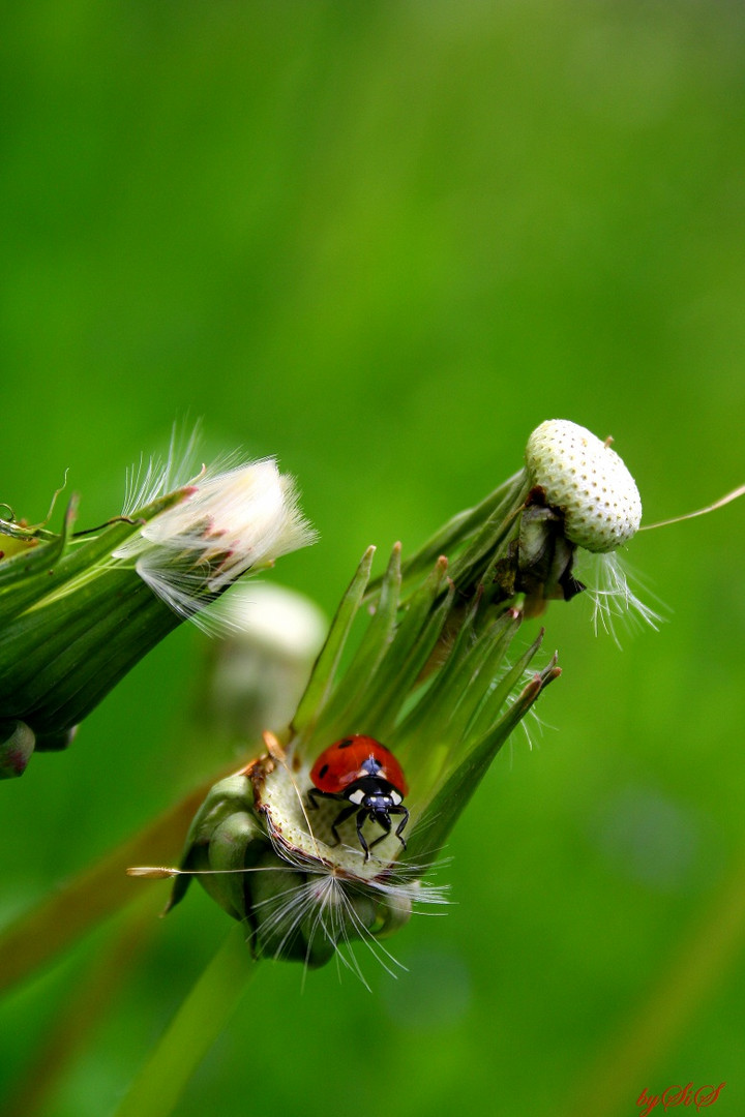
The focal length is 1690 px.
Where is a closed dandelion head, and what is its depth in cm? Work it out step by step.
Pixel: (365, 773)
Edges: (251, 947), (482, 602)
Size in the image = √((482 − 251)² + (947 − 602)²) = 415 px
Actual size ≈ 2.6 cm
Distance from the camera = focal length × actual size ÷ size in the image = 1690 × 2.6 ÷ 415 = 10.6 cm
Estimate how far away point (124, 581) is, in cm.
9.9
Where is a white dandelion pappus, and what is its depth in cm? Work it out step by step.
Pixel: (218, 534)
Edges: (144, 581), (294, 487)
Size in the image = √((294 − 144)² + (581 − 487)²) = 177 px
Actual size ≈ 1.0 cm
Distance from the camera = focal length × actual size ÷ size in the image = 1690 × 1.0 ÷ 177 = 9.5 cm
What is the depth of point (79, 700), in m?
0.10
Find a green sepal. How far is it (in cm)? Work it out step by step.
Pixel: (470, 776)
Edges: (406, 863), (553, 661)
Size in the image = √((553 − 406)² + (863 − 661)²) = 250 px
Actual size ≈ 1.5 cm
Distance from the camera = focal length × actual size ÷ size in the image = 1690 × 1.5 ÷ 250 = 10.1 cm
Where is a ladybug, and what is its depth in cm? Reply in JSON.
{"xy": [361, 785], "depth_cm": 10.1}
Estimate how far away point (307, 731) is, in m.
0.11
